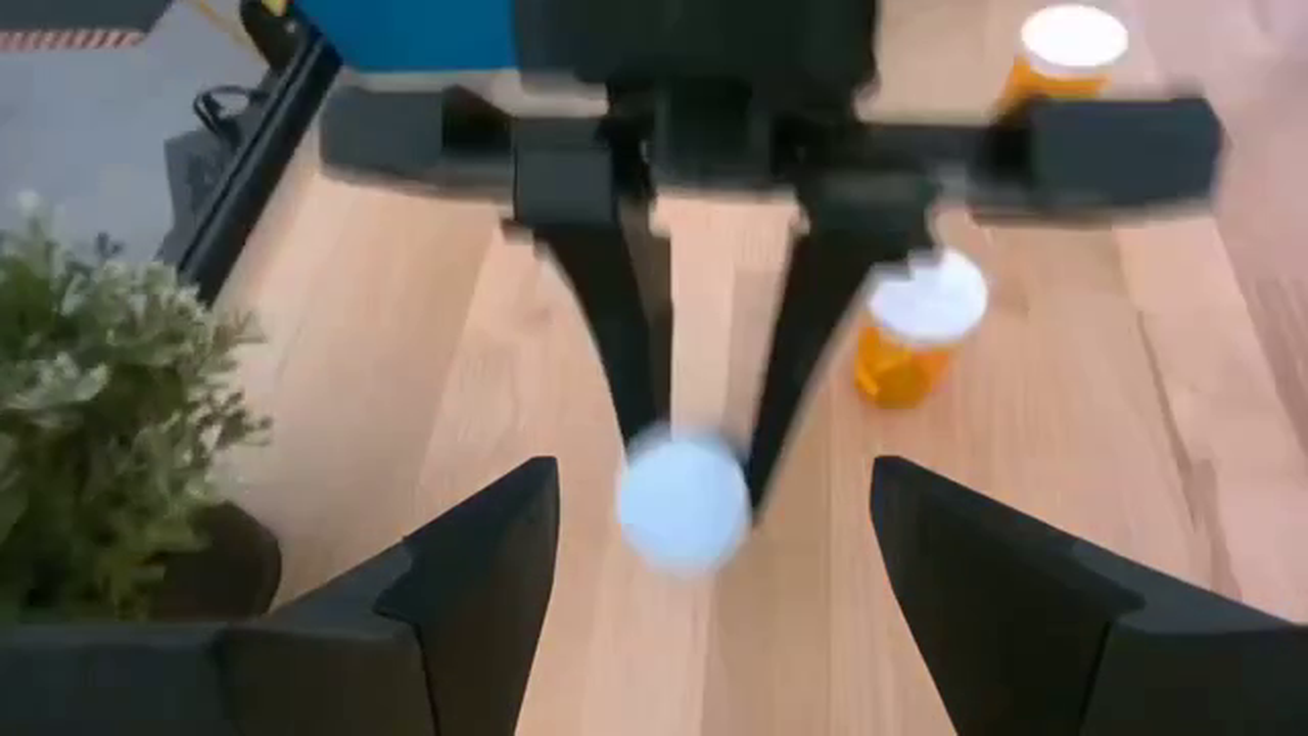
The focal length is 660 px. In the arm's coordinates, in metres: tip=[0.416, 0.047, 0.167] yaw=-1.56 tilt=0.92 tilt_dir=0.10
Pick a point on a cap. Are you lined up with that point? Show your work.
Cap: pixel (685, 501)
Going straight down, the gripper lands at: (725, 532)
Error right in the picture: about -0.007 m
Error up in the picture: about 0.006 m
Picture right, in the arm's axes = (cos(yaw), sin(yaw)) = (cos(-1.56), sin(-1.56)) = (0.011, -1.000)
Picture up, in the arm's axes = (-sin(yaw), cos(yaw)) = (1.000, 0.011)
Move = error right * picture right + error up * picture up = -0.007 * (0.011, -1.000) + 0.006 * (1.000, 0.011) = (0.006, 0.007) m
New position = tip + move = (0.416, 0.047) + (0.006, 0.007) = (0.422, 0.054) m
Distance to move = sqrt(0.006^2 + 0.007^2) = 0.009 m
Lined up (within 0.02 m)? 0.009 < 0.02, so yes
